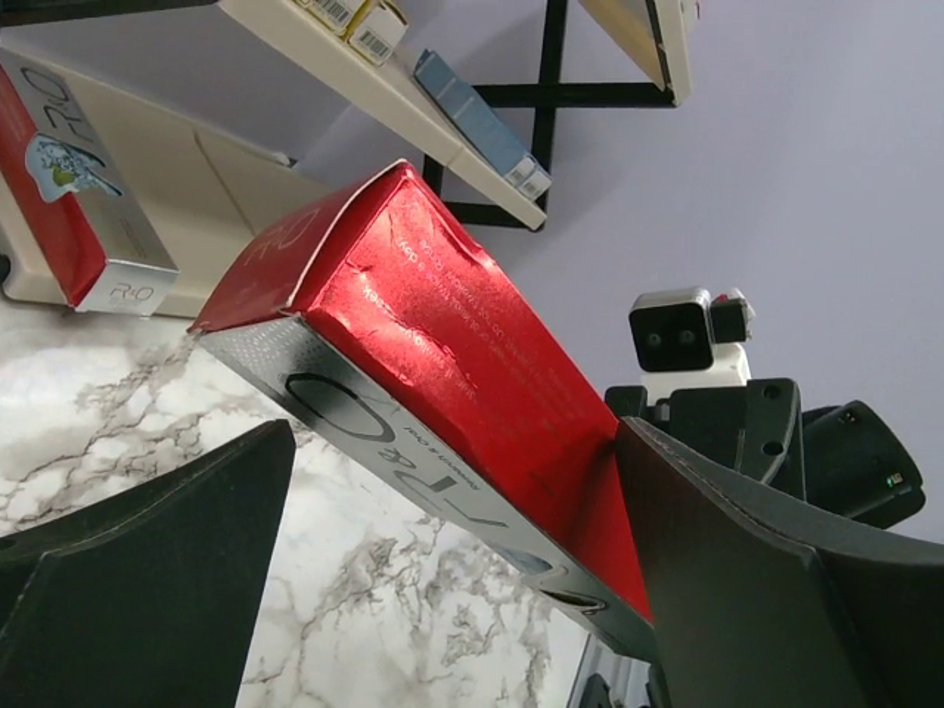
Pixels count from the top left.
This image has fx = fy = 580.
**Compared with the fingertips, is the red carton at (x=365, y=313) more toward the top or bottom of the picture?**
Top.

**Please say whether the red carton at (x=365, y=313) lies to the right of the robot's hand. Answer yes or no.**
No.

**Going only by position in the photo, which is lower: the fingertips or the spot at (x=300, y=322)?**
The fingertips.

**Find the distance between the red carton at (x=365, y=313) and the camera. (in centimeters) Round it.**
10 cm.

